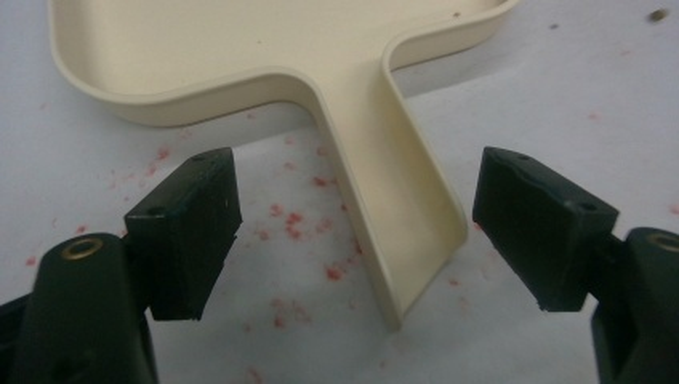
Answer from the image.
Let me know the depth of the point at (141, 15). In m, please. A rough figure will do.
approx. 0.14 m

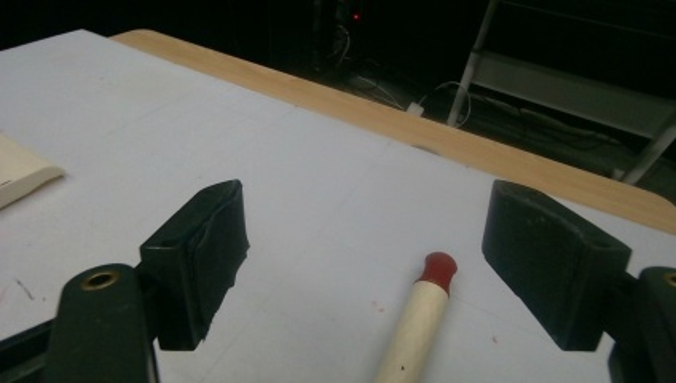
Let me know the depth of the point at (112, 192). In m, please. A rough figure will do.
approx. 0.28 m

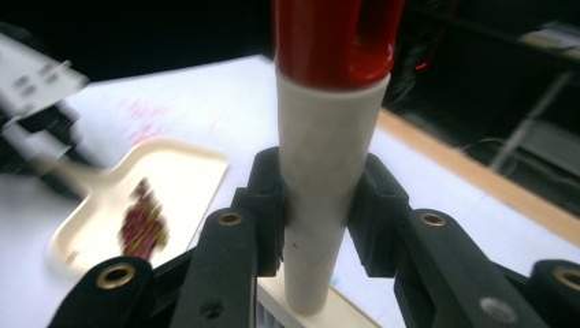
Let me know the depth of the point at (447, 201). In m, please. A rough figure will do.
approx. 0.38 m

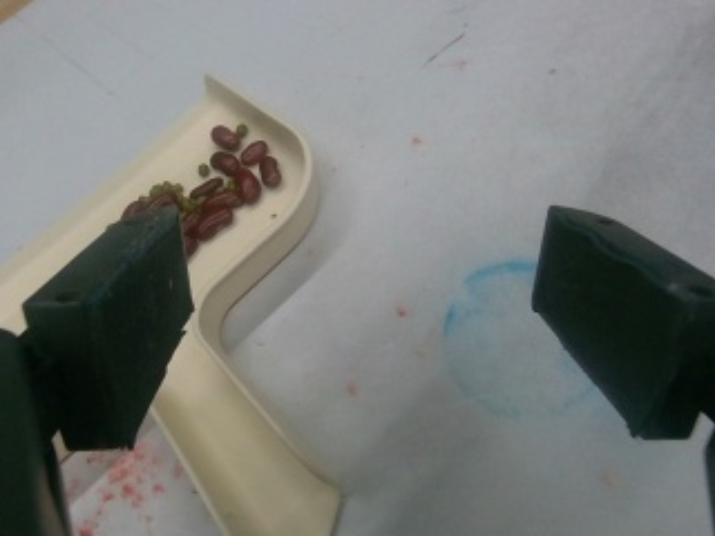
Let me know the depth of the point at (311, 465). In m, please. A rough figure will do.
approx. 0.14 m

